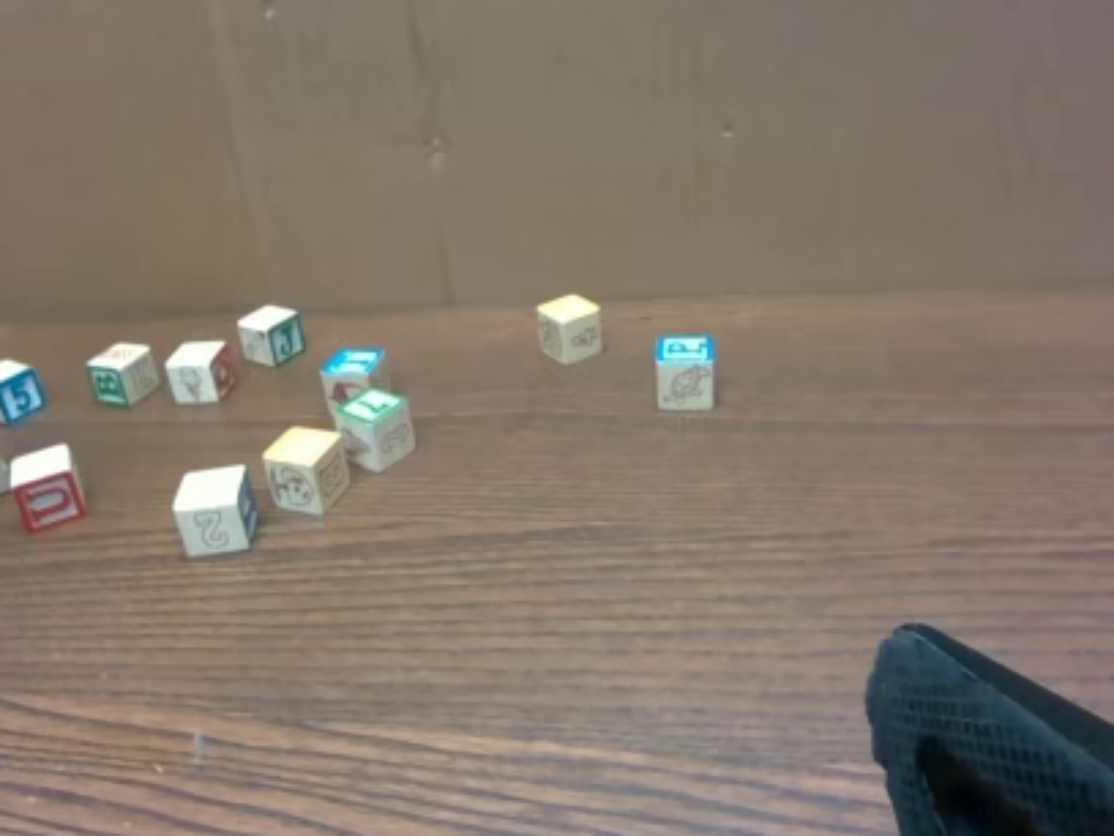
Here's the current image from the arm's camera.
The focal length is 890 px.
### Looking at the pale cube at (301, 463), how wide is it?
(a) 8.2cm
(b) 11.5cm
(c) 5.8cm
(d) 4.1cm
d

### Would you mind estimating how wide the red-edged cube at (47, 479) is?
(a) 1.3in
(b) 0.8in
a

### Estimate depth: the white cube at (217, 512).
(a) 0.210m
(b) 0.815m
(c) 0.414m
c

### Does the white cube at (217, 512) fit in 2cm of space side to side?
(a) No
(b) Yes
a

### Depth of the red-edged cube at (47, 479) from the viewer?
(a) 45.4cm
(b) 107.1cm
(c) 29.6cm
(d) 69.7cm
a

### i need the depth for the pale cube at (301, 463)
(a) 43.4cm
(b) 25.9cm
a

